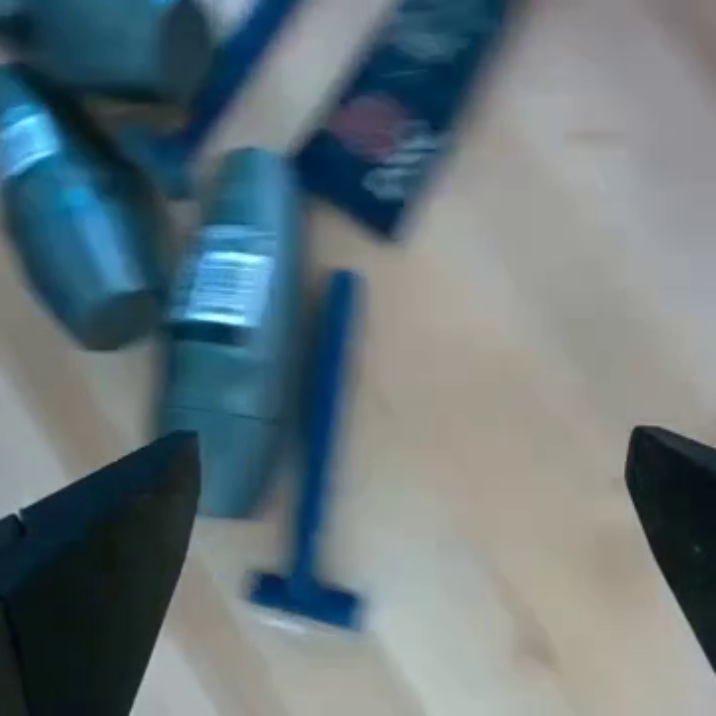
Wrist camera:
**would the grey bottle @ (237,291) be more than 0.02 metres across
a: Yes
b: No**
a

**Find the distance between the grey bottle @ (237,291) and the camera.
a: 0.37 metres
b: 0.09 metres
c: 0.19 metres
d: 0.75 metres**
c

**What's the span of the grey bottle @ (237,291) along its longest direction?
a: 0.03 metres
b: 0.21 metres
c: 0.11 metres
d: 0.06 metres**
c

